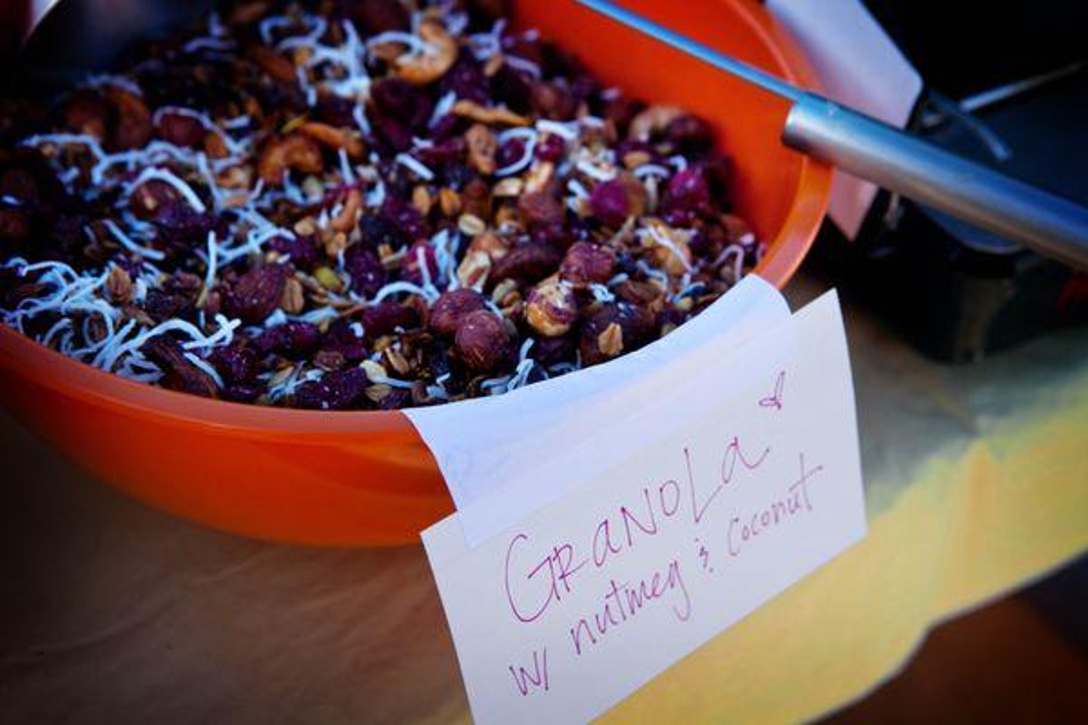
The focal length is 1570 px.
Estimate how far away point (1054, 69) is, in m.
0.524
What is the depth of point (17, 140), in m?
0.483
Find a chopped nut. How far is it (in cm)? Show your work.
Location: (486, 113)
Edges: (450, 109), (528, 122)
Apparent size = √((528 − 450)² + (122 − 109)²) = 79 px
Actual size ≈ 2.5 cm
Distance from the camera = focal length × actual size / apparent size = 1570 × 2.5 / 79 = 49.7 cm
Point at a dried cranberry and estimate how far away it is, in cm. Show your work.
Location: (332, 390)
Edges: (294, 401), (367, 381)
Apparent size = √((367 − 294)² + (401 − 381)²) = 76 px
Actual size ≈ 1.9 cm
Distance from the camera = focal length × actual size / apparent size = 1570 × 1.9 / 76 = 39.2 cm
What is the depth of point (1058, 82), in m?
0.522
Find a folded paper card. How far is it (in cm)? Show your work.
Location: (582, 414)
Edges: (448, 486), (786, 305)
Apparent size = √((786 − 448)² + (486 − 305)²) = 383 px
Actual size ≈ 8.9 cm
Distance from the camera = focal length × actual size / apparent size = 1570 × 8.9 / 383 = 36.5 cm
